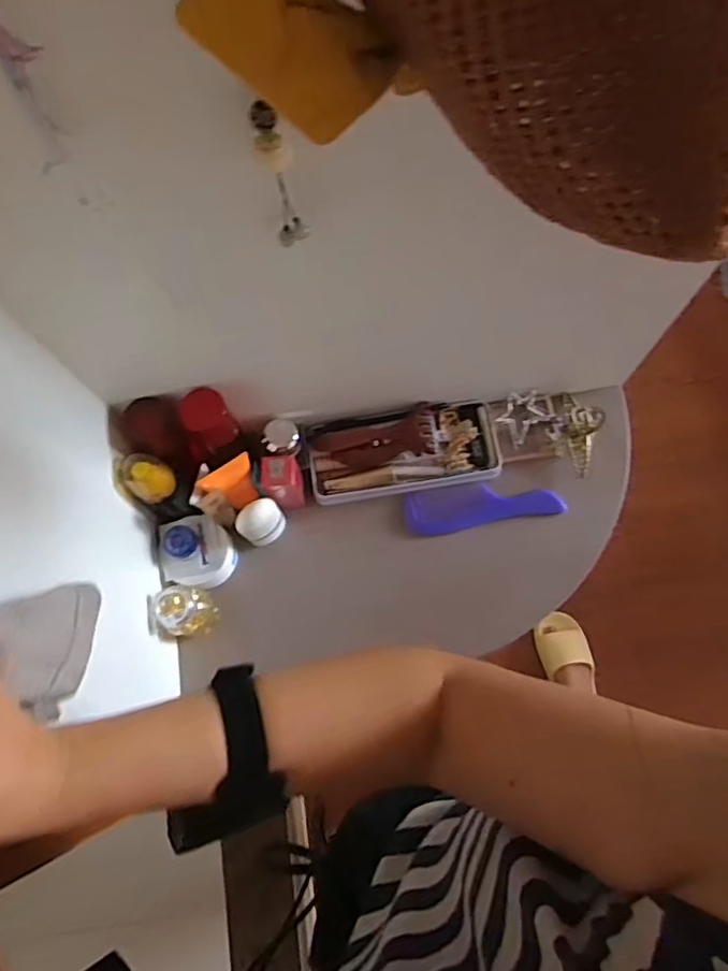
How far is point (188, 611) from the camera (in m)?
0.66
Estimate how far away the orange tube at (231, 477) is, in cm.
68.9
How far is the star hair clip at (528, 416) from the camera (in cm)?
75.3
